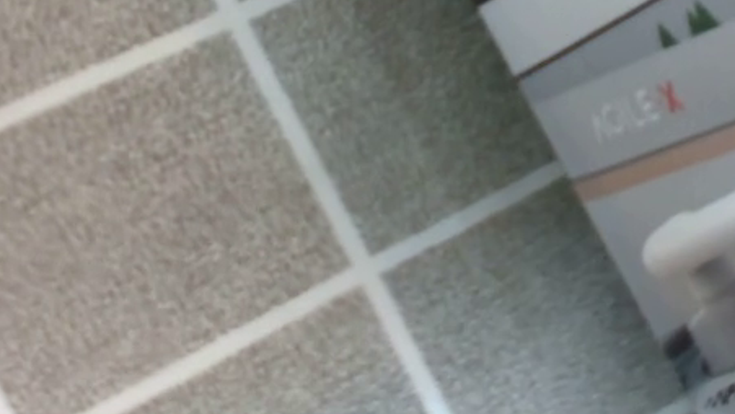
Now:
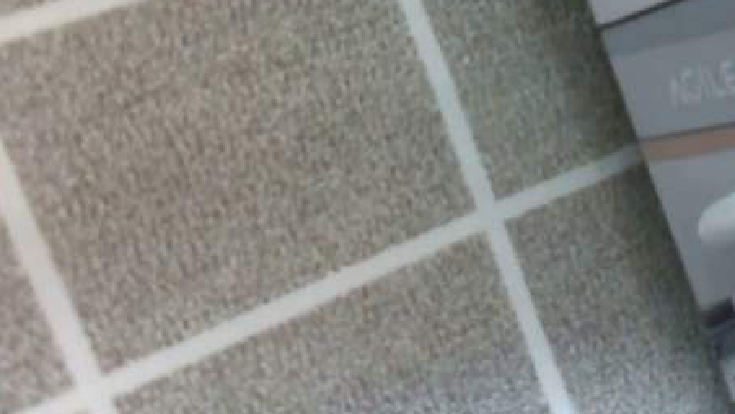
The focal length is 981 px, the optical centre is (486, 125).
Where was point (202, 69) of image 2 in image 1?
[87, 170]
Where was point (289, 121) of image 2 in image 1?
[167, 206]
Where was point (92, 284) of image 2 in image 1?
[11, 363]
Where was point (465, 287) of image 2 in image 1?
[348, 337]
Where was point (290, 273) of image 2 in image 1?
[183, 339]
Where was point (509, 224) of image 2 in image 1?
[384, 276]
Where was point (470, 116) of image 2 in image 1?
[337, 183]
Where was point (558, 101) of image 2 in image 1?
[420, 160]
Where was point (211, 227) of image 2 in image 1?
[108, 306]
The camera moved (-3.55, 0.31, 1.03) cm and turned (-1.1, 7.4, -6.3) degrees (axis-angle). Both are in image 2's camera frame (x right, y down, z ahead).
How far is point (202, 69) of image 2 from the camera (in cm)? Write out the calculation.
Same point in image 1: (87, 170)
Lens distortion: small
With the camera's turn undone = (87, 170) rotated by (1.1, -7.4, 6.3) degrees = (-71, 99)
Shift in x = -71 − 202 = -273 px
Pixels from centre = -71 − 486 = -557 px
Depth = (focal length × move right − pixels from centre × move ahead) / shift = (981 × (-3.55) − (-557) × 1.03) / (-273) = (-3482.55 − (-573.71)) / (-273) = -2908.84 / (-273) = 10.7 cm
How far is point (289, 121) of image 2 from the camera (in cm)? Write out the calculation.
Same point in image 1: (167, 206)
Lens distortion: small
With the camera's turn undone = (167, 206) rotated by (1.1, -7.4, 6.3) degrees = (14, 146)
Shift in x = 14 − 289 = -275 px
Pixels from centre = 14 − 486 = -472 px
Depth = (focal length × move right − pixels from centre × move ahead) / shift = (981 × (-3.55) − (-472) × 1.03) / (-275) = (-3482.55 − (-486.16)) / (-275) = -2996.39 / (-275) = 10.9 cm
